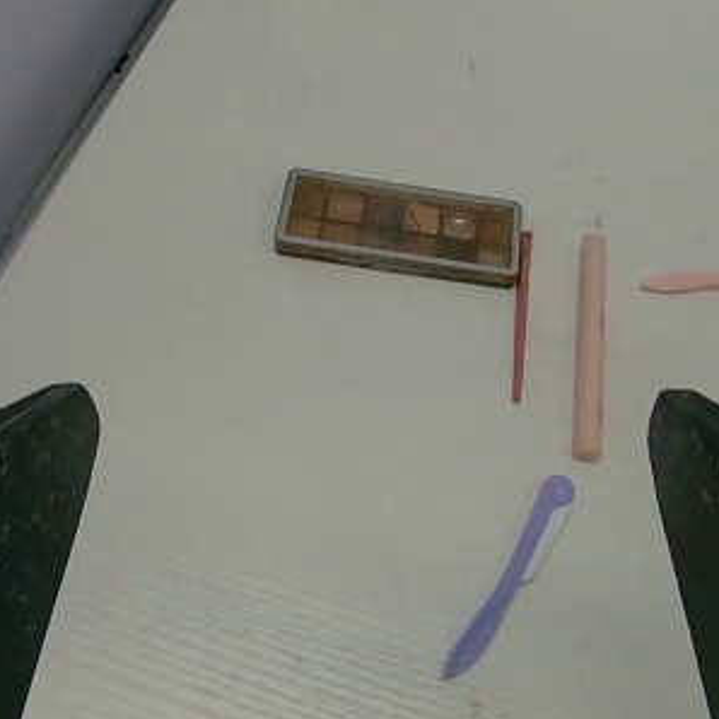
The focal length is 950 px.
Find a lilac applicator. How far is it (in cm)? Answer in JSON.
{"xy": [515, 575], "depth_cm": 41.5}
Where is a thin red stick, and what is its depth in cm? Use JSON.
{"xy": [522, 312], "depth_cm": 48.9}
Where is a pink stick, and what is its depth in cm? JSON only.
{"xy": [589, 341], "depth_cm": 48.2}
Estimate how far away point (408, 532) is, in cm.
42.1
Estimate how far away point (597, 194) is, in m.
0.54
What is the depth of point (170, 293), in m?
0.47
